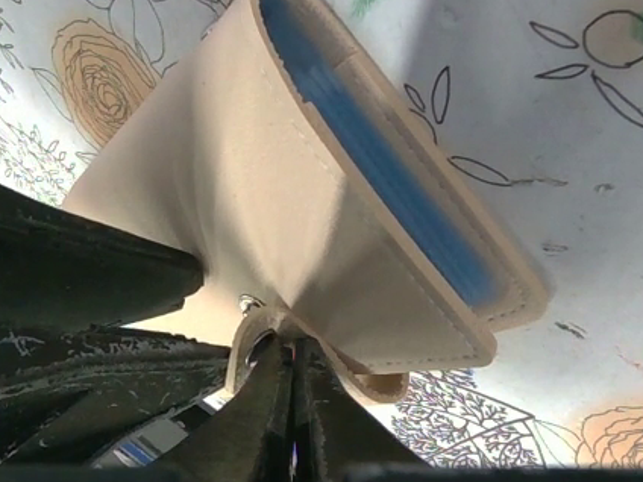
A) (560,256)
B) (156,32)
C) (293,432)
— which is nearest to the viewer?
(293,432)

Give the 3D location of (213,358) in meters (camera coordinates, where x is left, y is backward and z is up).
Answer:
(0.022, -0.130, -0.024)

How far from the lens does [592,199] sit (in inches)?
4.09

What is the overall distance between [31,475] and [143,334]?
89 millimetres

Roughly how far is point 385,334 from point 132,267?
2.15 inches

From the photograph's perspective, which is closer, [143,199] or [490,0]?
[490,0]

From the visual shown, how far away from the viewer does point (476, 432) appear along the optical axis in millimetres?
155

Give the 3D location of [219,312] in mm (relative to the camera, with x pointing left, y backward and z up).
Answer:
(25, -156, -17)

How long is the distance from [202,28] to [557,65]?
6.7 centimetres

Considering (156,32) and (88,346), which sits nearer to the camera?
(88,346)

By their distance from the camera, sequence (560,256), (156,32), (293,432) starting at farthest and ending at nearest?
1. (156,32)
2. (560,256)
3. (293,432)

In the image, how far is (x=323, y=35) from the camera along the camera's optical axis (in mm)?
110

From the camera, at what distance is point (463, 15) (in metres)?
0.098

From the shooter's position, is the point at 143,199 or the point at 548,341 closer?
the point at 548,341

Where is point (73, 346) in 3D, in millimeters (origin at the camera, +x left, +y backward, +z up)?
(41, -105, -17)

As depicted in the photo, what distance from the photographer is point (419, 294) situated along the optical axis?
4.52 inches

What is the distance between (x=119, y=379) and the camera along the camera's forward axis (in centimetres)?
11.2

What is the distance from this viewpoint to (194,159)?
128mm

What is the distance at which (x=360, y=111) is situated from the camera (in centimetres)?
11.1

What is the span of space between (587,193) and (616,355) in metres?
0.034

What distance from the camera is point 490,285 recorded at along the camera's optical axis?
12.1cm

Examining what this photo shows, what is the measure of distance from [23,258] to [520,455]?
116mm

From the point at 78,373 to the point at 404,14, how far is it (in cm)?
7.7
